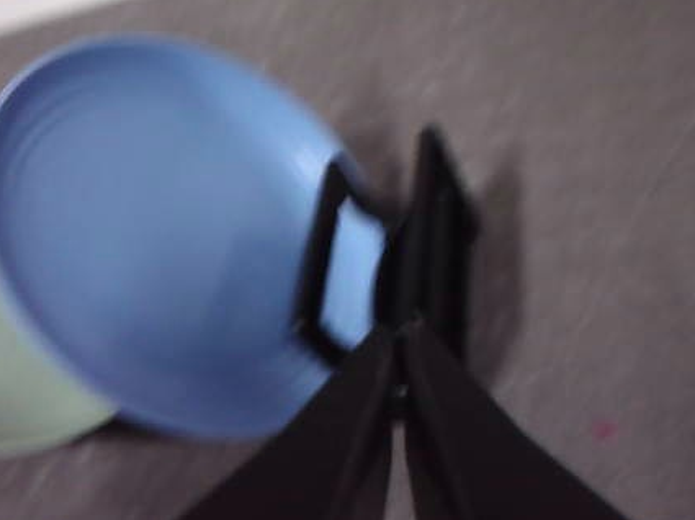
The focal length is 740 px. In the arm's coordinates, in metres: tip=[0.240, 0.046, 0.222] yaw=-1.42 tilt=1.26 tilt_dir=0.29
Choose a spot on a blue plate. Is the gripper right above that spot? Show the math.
Blue plate: at (156, 226)
Spot straight below the gripper: below the image
Offset right in the image ≈ -0.156 m
Offset up in the image ≈ 0.169 m
Image right, in the arm's axes = (cos(yaw), sin(yaw)) = (cos(-1.42), sin(-1.42)) = (0.150, -0.989)
Image up, in the arm's axes = (-sin(yaw), cos(yaw)) = (0.989, 0.150)
Move = offset right × image right + offset up × image up = -0.156 × (0.150, -0.989) + 0.169 × (0.989, 0.150) = (0.144, 0.180) m
Goal = tip + move = (0.240, 0.046) + (0.144, 0.180) = (0.384, 0.226) m
Distance to move = √(0.144² + 0.180²) = 0.231 m
Lined up (within 0.02 m)? 0.231 ≥ 0.02, so no
